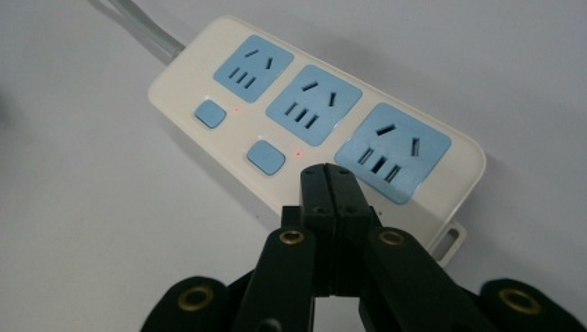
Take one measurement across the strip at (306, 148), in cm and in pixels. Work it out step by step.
Real size ≈ 7.1 cm
Opposite edges: (274, 211), (345, 73)
Apparent size = √((345 - 274)² + (211 - 73)²) = 155 px
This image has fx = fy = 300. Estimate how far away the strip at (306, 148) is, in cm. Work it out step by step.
Depth = focal length × real size / apparent size = 300 × 7.1 / 155 = 13.7 cm
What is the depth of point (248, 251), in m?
0.149
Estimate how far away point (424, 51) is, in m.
0.166
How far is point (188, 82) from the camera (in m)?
0.164
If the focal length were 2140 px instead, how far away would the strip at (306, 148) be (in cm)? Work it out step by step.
Depth = focal length × real size / apparent size = 2140 × 7.1 / 155 = 98.0 cm
